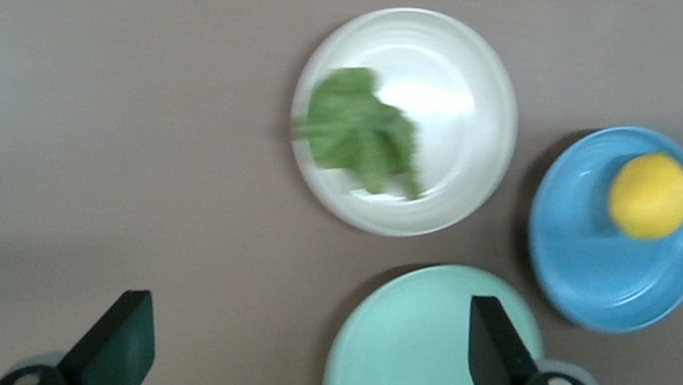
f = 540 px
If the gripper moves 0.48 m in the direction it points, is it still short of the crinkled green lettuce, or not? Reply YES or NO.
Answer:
NO
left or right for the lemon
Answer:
Right
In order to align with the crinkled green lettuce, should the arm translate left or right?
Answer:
Right
